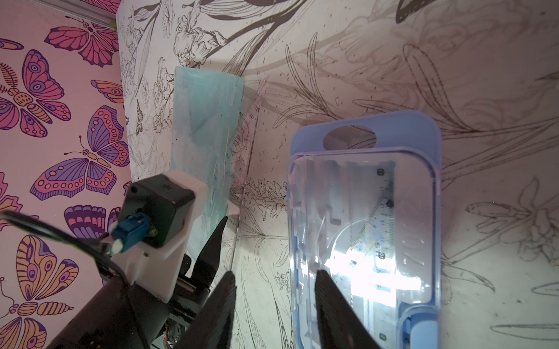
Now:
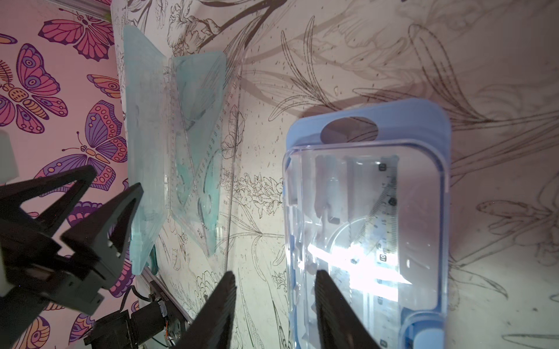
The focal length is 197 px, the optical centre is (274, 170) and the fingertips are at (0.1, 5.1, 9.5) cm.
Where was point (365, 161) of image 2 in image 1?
[364, 166]
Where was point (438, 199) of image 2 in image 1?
[431, 201]
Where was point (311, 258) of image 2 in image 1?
[313, 258]
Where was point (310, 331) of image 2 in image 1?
[312, 329]
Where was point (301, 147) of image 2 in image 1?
[305, 153]
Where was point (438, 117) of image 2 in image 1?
[430, 127]
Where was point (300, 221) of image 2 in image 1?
[304, 223]
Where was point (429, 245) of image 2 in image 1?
[423, 242]
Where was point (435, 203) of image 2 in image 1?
[428, 205]
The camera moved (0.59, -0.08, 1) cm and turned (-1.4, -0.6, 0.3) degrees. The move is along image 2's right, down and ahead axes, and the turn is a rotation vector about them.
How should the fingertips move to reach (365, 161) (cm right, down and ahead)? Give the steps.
In image 1: (364, 166)
Lens distortion: small
With the camera's turn undone = (364, 166) rotated by (1.4, 0.6, -0.3) degrees = (367, 161)
Shift in x = 367 - 365 = 2 px, too small to triangulate
Depth ≈ 12.0 cm
Right of the camera = (x - centre x) * depth / focal length = (365 - 274) * 12.0 / 197 = 5.5 cm
Down from the camera = (y - centre y) * depth / focal length = (161 - 170) * 12.0 / 197 = -0.5 cm
Offset = (right, down, depth) - fingertips = (5.5, -0.5, 12.0) - (0.1, 5.1, 9.5) = (5.4, -5.6, 2.5) cm
If I closed now, would that point be between the fingertips? no
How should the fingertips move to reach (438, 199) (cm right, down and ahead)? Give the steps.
In image 1: (431, 201)
Lens distortion: small
With the camera's turn undone = (431, 201) rotated by (1.4, 0.6, -0.3) degrees = (434, 195)
Shift in x = 434 - 438 = -4 px, too small to triangulate
Depth ≈ 9.8 cm
Right of the camera ≈ 8.2 cm
Down from the camera ≈ 1.3 cm
Offset = (right, down, depth) - fingertips = (8.2, 1.3, 9.8) - (0.1, 5.1, 9.5) = (8.1, -3.8, 0.3) cm
If I closed now, would that point be between the fingertips? no
